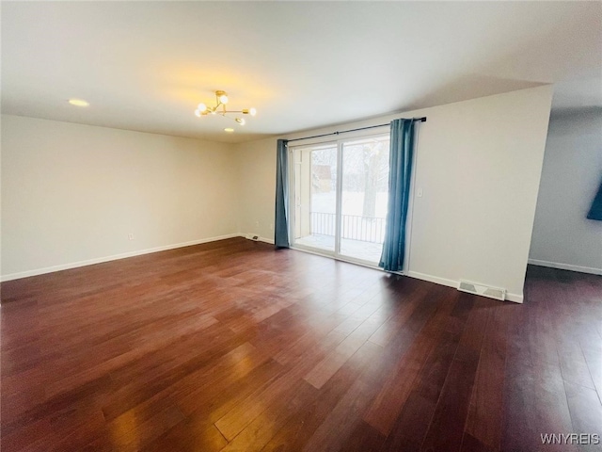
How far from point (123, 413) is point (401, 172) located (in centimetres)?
374

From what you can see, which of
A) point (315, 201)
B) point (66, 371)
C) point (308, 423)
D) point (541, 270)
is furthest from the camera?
point (315, 201)

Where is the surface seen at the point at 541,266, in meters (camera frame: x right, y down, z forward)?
(4.24, 0.71, 4.12)

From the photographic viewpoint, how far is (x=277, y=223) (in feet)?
17.0

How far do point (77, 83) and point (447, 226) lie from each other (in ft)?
14.8

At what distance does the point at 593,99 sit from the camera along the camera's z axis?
9.16ft

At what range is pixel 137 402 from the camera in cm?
150

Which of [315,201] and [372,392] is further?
[315,201]

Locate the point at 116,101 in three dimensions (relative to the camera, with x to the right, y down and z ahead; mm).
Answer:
(-2222, -1498, 2811)

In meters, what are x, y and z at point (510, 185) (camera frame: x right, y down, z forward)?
(2.41, -0.46, 2.69)

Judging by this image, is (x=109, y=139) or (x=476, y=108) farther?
(x=109, y=139)

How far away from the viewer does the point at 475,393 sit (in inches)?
61.4

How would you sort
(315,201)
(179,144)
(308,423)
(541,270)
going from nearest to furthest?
1. (308,423)
2. (541,270)
3. (179,144)
4. (315,201)

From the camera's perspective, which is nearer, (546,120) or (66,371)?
(66,371)

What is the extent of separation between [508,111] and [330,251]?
126 inches

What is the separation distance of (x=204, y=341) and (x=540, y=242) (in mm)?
5528

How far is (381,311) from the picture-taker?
2.58m

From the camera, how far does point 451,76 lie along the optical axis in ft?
7.30

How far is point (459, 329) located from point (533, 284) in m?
2.04

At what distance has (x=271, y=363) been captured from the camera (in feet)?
6.03

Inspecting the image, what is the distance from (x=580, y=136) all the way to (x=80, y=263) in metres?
8.44

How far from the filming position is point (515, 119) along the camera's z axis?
2596 millimetres

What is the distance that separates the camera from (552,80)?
7.49ft
